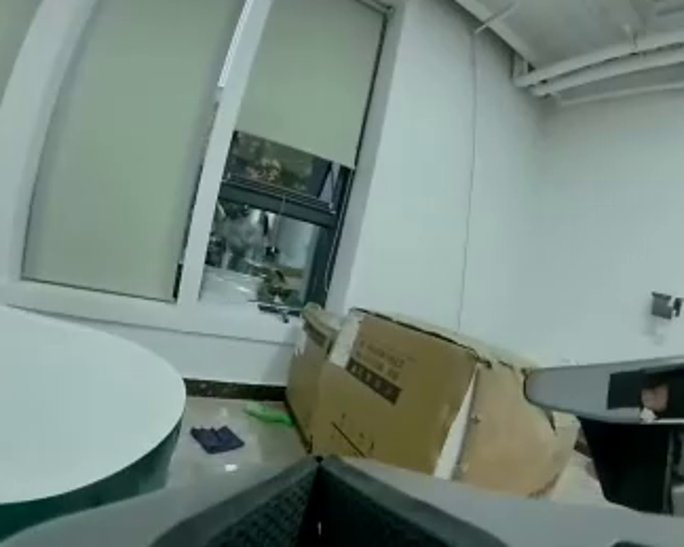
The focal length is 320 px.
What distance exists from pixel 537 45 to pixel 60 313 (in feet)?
11.86

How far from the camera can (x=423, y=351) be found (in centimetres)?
73.9

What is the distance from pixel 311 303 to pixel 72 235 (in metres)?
1.38

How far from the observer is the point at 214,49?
56.33 inches

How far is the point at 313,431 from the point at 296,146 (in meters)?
1.46

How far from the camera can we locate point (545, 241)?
2285 millimetres

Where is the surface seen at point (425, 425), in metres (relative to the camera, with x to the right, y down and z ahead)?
(0.189, 0.334, 0.653)

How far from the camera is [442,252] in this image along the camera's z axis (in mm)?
2037

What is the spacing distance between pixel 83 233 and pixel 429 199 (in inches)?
75.93

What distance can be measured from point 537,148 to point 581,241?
0.89 m

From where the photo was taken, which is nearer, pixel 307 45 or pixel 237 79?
pixel 237 79

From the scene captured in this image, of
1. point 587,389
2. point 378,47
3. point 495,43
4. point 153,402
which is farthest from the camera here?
point 495,43

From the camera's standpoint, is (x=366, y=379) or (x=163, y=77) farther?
(x=163, y=77)

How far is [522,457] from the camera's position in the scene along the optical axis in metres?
0.72

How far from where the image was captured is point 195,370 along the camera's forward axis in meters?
1.45

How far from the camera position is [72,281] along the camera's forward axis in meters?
1.25

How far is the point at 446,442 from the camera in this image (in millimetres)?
605

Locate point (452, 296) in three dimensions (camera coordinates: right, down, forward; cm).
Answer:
(75.2, 15.1, 211.2)

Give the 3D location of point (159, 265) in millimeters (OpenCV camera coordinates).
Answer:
(-905, -53, 1441)

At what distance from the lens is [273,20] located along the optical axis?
5.153ft

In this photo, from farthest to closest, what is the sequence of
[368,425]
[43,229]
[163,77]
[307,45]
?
1. [307,45]
2. [163,77]
3. [43,229]
4. [368,425]

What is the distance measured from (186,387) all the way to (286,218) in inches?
43.42

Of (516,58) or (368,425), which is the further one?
(516,58)
